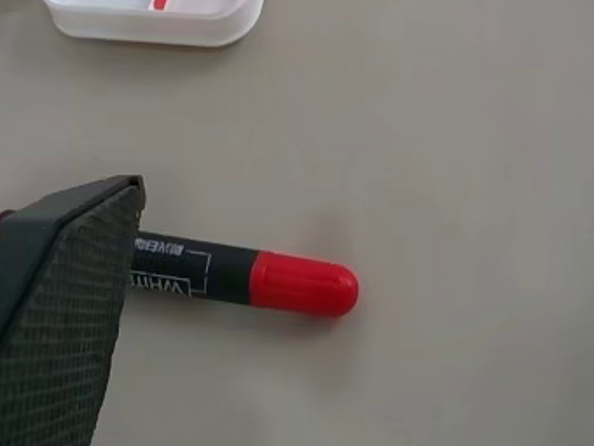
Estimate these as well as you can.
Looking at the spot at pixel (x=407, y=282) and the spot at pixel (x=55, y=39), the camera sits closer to the spot at pixel (x=407, y=282).
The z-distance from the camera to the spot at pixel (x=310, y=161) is 23.1 centimeters.
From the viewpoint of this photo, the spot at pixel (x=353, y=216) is 22.0 centimeters away.
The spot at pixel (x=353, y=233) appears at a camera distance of 21.8 centimeters.
